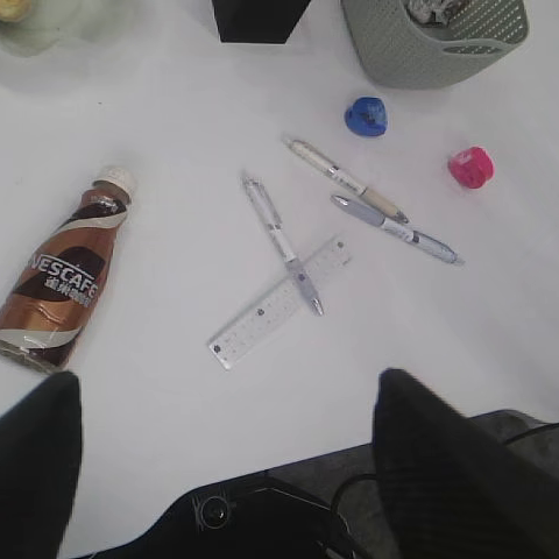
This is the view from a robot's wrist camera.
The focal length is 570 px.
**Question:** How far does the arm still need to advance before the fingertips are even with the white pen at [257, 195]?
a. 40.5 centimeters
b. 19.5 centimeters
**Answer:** a

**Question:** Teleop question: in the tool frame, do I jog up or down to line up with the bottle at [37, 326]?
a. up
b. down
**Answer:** b

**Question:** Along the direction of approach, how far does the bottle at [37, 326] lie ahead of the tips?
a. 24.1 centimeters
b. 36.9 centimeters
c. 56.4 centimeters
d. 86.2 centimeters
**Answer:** a

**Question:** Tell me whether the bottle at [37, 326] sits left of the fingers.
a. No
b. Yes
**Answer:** b

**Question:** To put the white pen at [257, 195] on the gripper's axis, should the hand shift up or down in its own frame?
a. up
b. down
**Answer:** b

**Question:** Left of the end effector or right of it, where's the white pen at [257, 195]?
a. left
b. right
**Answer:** b

